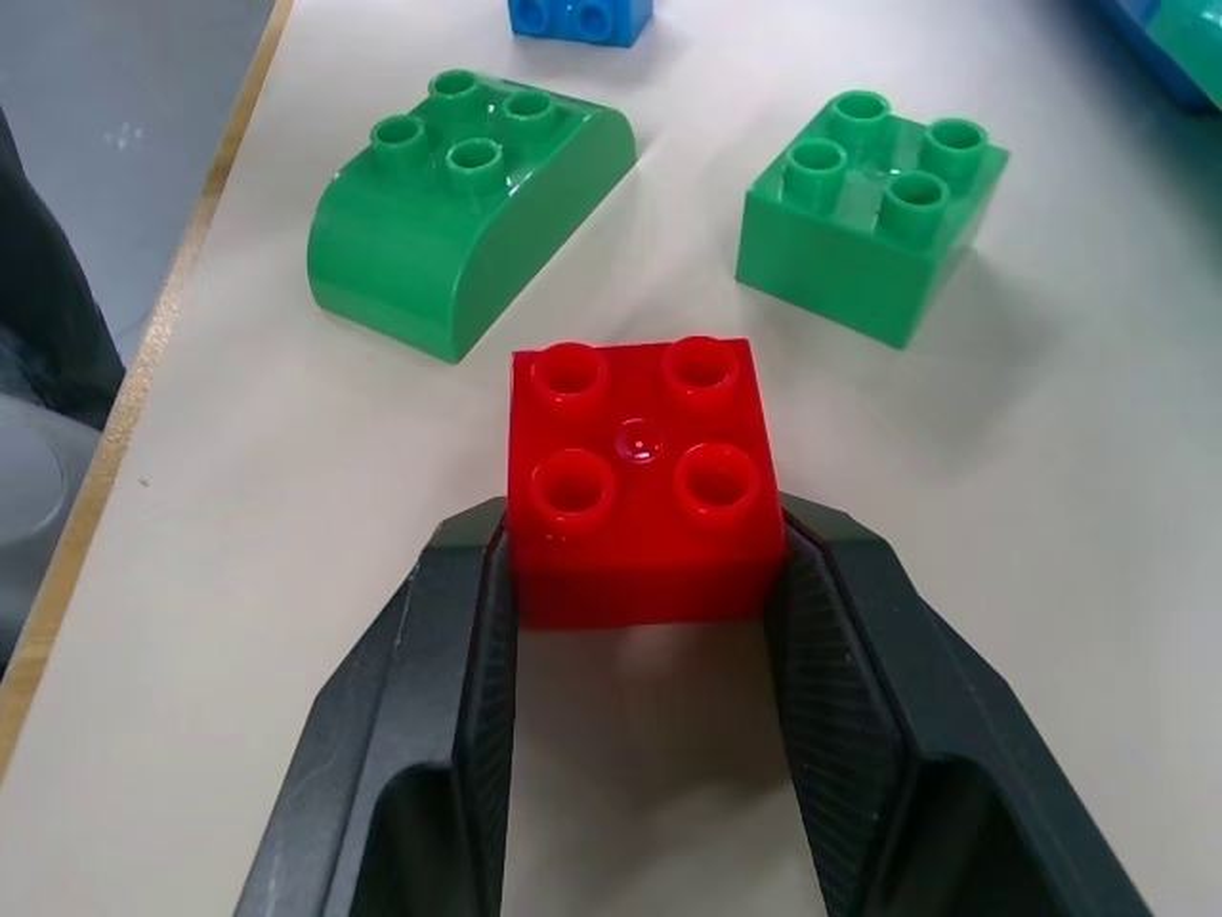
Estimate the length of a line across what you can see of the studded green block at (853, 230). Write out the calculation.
Physical span: about 3.4 cm
Endpoints: (819, 313), (901, 119)
Apparent span = sqrt((901 - 819)^2 + (313 - 119)^2) = 211 px
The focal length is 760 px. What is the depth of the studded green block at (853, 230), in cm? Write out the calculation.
Distance = focal length * physical span / apparent span = 760 * 3.4 / 211 = 12.2 cm
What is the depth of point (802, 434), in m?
0.109
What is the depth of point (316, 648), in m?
0.094
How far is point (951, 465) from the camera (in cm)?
10.3
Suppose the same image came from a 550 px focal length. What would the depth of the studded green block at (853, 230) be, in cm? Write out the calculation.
Distance = focal length * physical span / apparent span = 550 * 3.4 / 211 = 8.9 cm
